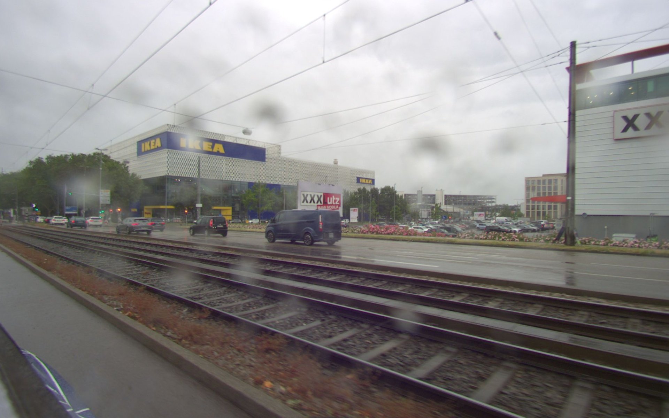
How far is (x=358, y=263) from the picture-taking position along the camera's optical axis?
1089cm

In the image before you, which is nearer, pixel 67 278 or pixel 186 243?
pixel 67 278

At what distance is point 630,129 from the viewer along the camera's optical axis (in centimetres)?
5296

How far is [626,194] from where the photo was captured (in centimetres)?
5363

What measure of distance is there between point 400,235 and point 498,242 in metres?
10.9

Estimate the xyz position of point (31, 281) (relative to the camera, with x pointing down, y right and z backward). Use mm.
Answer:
(1558, -6486, -7565)

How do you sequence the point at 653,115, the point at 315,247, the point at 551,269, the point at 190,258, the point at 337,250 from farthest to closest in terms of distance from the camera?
the point at 653,115, the point at 315,247, the point at 337,250, the point at 190,258, the point at 551,269

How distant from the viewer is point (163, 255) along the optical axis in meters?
14.2

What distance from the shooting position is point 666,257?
1595 cm

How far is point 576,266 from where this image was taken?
11.3m

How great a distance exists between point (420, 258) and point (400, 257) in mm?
738

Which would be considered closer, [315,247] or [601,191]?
[315,247]

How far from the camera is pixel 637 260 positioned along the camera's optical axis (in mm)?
14260

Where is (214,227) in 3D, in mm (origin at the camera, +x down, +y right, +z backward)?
(1445, -8581, -26044)

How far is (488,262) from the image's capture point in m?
11.9

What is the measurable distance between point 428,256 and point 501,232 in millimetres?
16000

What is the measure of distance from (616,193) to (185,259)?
6537 centimetres

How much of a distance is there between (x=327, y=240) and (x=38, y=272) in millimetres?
11857

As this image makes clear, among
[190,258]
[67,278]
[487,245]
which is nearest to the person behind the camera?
[67,278]

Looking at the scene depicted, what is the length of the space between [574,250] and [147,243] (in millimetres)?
23454

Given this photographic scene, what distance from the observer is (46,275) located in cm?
771

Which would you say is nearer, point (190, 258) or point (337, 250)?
point (190, 258)

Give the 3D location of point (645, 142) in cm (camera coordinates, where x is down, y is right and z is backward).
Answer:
(-948, 4745, -5217)
